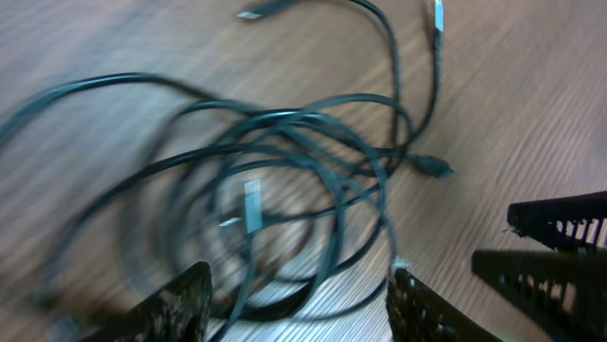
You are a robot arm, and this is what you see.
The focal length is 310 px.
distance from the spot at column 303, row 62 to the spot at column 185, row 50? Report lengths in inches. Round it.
About 3 inches apart.
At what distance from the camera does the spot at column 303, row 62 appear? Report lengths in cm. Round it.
21 centimetres.
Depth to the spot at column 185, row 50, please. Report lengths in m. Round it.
I'd say 0.18 metres.
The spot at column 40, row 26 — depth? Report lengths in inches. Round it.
It's about 6 inches away.
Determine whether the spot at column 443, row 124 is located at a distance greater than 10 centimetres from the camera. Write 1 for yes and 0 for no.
1
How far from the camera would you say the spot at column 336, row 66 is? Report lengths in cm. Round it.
It's about 22 centimetres away.
